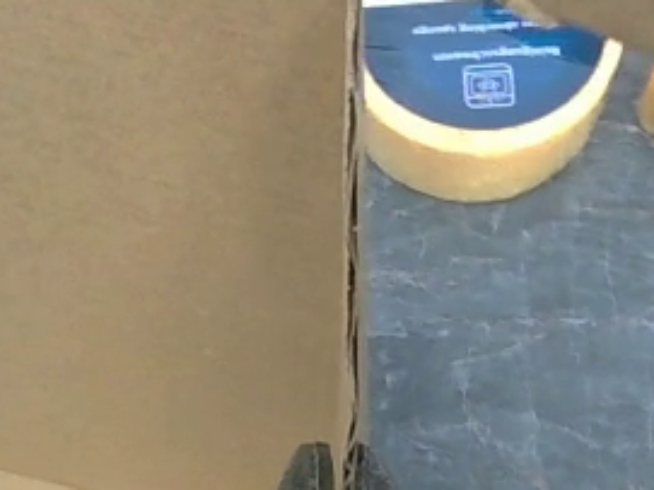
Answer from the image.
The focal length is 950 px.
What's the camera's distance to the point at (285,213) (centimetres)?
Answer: 17.5cm
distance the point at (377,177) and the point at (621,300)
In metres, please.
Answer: 0.109m
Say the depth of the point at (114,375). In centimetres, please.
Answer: 24.7cm
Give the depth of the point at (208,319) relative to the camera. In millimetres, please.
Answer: 213mm
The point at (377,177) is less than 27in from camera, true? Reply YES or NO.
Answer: YES
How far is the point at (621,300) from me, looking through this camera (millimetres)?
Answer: 356mm
